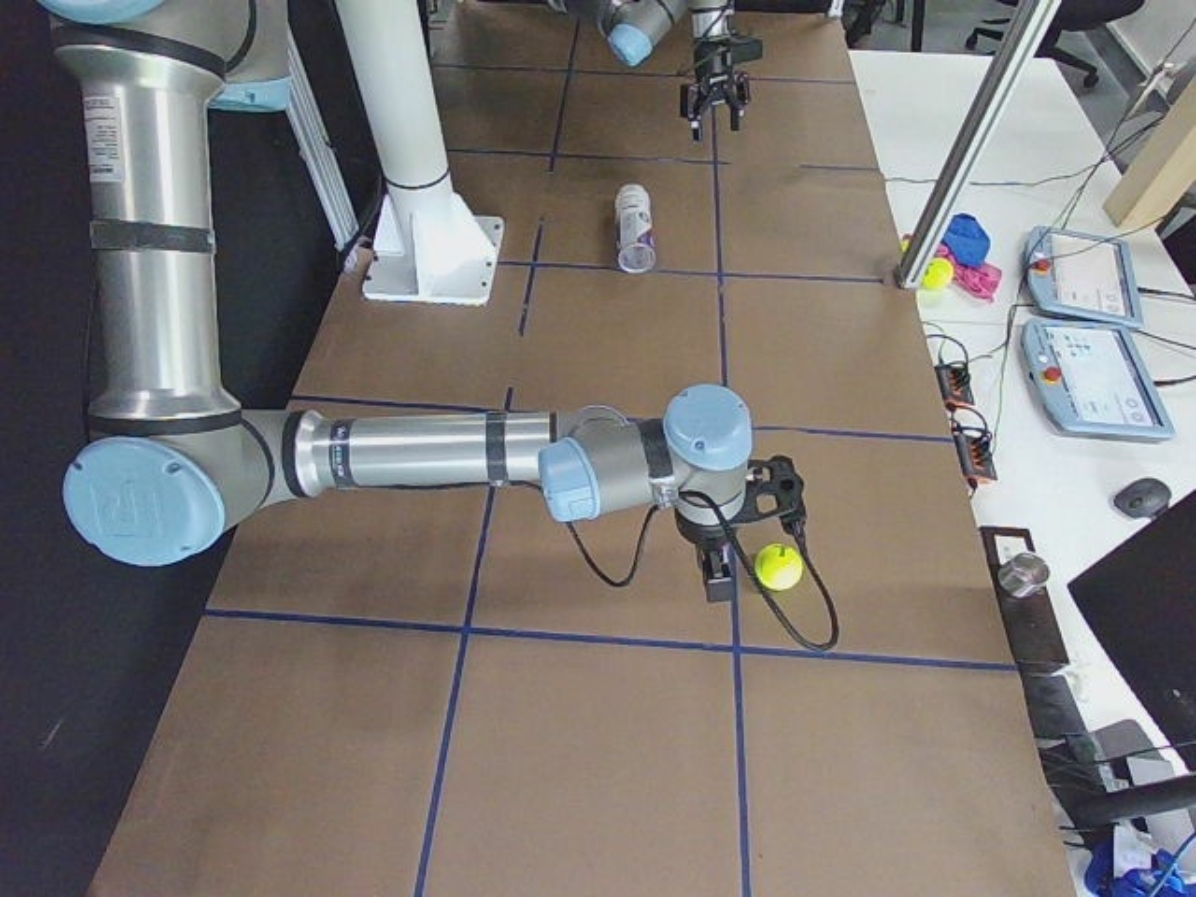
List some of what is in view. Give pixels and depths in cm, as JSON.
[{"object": "blue cloth", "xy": [967, 240], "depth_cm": 165.8}, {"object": "pink cloth", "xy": [983, 281], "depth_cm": 157.1}, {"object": "black monitor", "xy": [1140, 597], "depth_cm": 88.3}, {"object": "silver metal cup", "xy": [1021, 574], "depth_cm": 108.0}, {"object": "orange black power strip", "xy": [974, 447], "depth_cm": 128.8}, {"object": "aluminium frame post", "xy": [1021, 40], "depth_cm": 102.9}]
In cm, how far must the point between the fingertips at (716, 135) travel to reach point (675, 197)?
26.4
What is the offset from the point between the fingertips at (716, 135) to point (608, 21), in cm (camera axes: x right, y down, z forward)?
-21.4, -20.8, -2.7
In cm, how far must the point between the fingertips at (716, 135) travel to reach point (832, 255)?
36.9
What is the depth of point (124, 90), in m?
0.525
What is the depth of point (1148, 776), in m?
0.974
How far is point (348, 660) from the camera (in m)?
0.995
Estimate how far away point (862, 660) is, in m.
0.999
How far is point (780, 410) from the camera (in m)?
1.258
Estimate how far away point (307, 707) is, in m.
0.958
